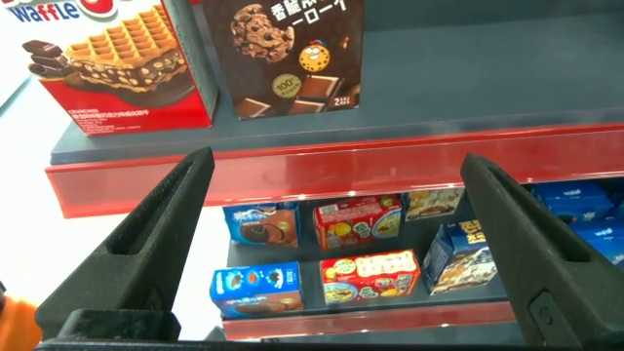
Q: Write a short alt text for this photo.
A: A gripper with two dark fingers faces shelves with red edges that hold colorful snack boxes.
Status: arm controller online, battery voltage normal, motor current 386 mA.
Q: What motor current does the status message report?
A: The reported motor current is 386 mA.
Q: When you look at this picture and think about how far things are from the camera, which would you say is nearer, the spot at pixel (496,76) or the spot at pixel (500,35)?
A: The spot at pixel (496,76).
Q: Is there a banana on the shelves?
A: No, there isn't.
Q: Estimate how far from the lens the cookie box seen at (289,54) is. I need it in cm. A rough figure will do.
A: Approximately 19cm.
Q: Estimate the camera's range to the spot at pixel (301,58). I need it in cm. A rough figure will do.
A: Approximately 20cm.
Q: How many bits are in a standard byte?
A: Eight bits.
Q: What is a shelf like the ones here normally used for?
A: It is used for storing or displaying items, such as packaged goods.
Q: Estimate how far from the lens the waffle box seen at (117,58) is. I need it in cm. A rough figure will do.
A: Approximately 18cm.
